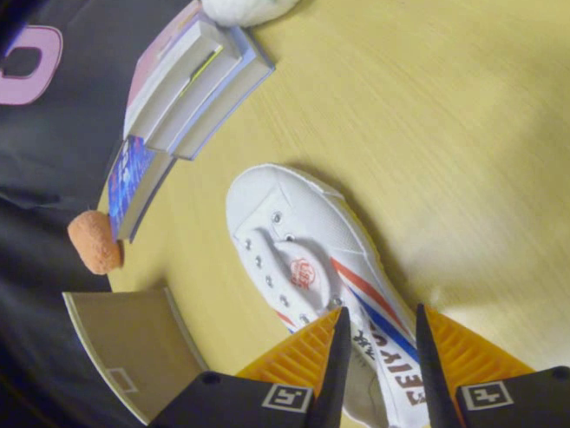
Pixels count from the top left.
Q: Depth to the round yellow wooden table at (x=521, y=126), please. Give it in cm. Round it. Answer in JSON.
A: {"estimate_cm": 13}
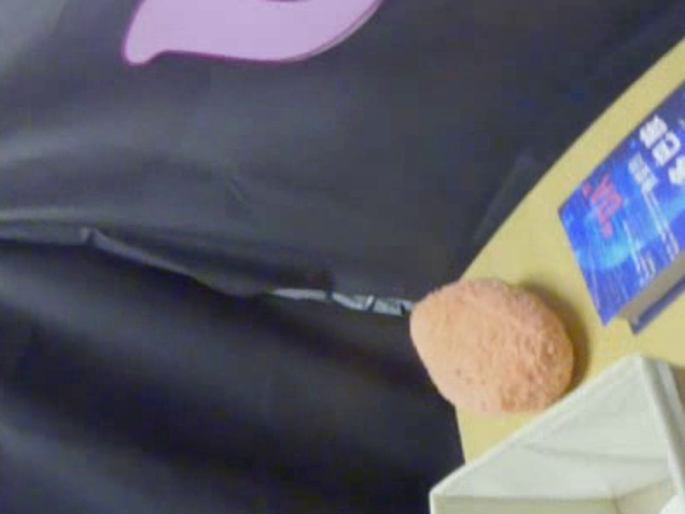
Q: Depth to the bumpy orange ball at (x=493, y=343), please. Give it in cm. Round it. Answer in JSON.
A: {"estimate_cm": 48}
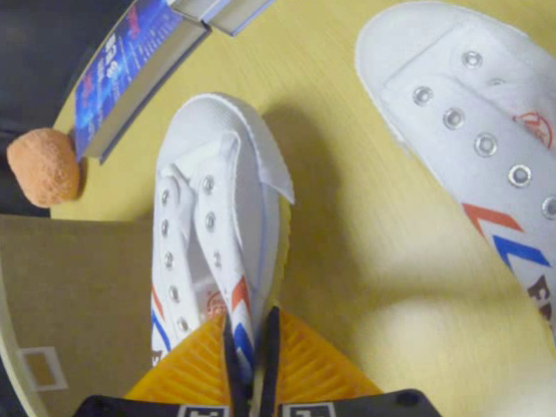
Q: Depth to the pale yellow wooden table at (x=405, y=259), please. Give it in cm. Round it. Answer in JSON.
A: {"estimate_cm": 18}
